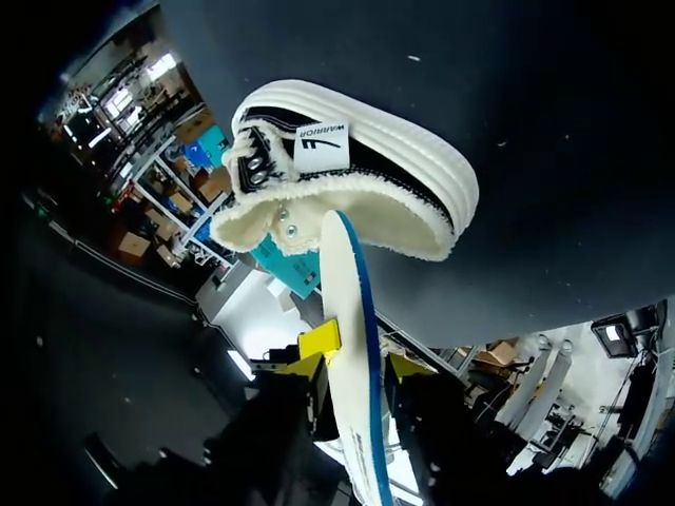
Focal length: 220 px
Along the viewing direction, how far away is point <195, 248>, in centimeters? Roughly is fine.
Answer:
~272 cm
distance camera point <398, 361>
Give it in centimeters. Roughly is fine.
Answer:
~9 cm
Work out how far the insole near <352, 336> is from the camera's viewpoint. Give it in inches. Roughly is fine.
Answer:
~4 in
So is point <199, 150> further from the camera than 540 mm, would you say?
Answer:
yes
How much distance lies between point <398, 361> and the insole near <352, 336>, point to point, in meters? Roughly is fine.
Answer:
~0.03 m
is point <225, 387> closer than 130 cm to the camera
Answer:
no
